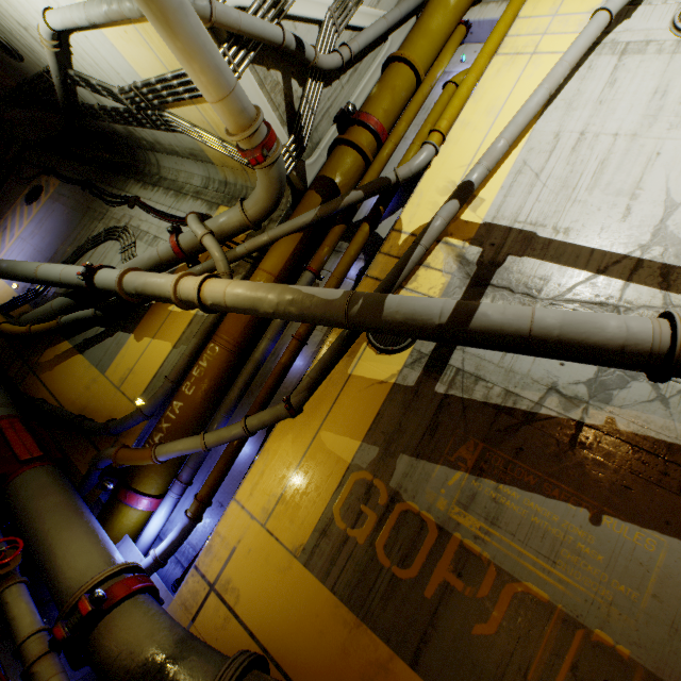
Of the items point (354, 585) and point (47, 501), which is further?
point (47, 501)

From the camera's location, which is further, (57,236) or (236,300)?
(57,236)

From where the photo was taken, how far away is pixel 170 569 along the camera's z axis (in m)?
5.55

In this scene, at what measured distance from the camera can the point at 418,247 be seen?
4934 millimetres

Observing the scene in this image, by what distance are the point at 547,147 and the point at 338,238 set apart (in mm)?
3589

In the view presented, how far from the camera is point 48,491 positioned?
197 inches

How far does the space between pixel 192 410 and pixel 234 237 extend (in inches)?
133

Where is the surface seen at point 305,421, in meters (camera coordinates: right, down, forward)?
(-0.52, 1.22, 5.11)

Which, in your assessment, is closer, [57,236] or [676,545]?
[676,545]

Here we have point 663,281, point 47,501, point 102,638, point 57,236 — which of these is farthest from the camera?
point 57,236

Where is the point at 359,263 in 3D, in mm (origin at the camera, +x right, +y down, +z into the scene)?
(348, -1442, 6363)

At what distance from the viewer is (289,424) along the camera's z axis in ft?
17.1

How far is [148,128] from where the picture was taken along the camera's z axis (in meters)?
7.87

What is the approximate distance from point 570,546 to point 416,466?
1715 millimetres

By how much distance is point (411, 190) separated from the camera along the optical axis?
6.53 m

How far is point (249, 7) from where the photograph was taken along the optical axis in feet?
15.5

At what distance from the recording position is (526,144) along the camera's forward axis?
544cm

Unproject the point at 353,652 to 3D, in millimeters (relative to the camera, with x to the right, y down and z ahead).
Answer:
(152, 3558, 3879)

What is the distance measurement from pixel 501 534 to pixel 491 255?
362 centimetres

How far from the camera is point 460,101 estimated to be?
5.79 m

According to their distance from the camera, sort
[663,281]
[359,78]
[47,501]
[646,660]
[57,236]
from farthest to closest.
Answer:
[57,236], [359,78], [47,501], [663,281], [646,660]

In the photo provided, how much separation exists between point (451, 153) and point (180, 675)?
7846 millimetres

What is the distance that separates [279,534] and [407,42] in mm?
9367
